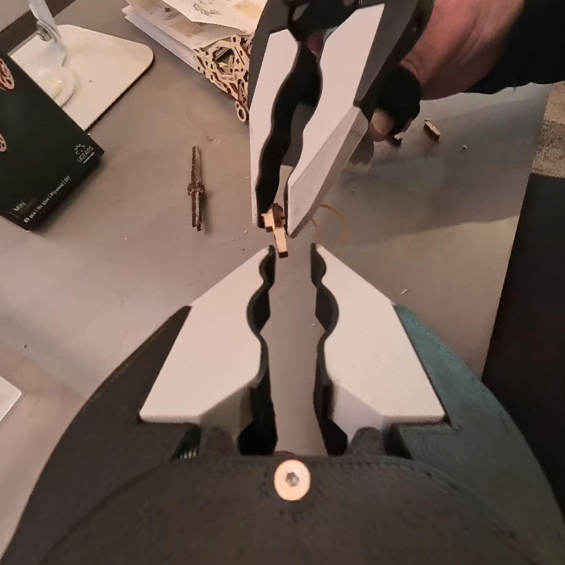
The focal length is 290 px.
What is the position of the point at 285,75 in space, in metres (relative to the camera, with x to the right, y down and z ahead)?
(0.002, -0.106, 0.147)

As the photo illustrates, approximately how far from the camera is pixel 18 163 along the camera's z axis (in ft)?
0.737

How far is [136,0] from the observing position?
34.3 cm

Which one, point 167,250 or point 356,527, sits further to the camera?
point 167,250

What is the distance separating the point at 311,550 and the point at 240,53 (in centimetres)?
31.5

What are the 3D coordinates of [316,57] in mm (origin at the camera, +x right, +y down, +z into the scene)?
(19, -124, 157)

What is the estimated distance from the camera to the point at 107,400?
68 mm

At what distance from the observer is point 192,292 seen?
21.7 centimetres

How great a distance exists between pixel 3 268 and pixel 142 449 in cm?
27.0

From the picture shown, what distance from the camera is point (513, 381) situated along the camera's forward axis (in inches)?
6.83

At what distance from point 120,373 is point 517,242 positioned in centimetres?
25.9

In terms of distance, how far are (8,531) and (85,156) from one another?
264 mm

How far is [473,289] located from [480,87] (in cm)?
14.3

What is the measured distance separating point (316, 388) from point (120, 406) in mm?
131

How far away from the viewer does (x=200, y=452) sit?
0.061 metres

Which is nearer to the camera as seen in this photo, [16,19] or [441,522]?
[441,522]

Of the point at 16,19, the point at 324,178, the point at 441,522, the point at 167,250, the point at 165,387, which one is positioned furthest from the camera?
the point at 16,19

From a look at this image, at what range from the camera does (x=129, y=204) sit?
25.4 cm

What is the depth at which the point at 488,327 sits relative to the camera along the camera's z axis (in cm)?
18.6

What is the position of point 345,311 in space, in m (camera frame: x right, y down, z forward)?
(0.020, 0.009, 0.091)

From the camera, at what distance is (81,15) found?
1.236 ft

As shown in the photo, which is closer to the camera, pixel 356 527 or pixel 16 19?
pixel 356 527

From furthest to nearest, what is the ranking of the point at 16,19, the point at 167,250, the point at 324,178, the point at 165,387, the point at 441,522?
the point at 16,19 → the point at 167,250 → the point at 324,178 → the point at 165,387 → the point at 441,522
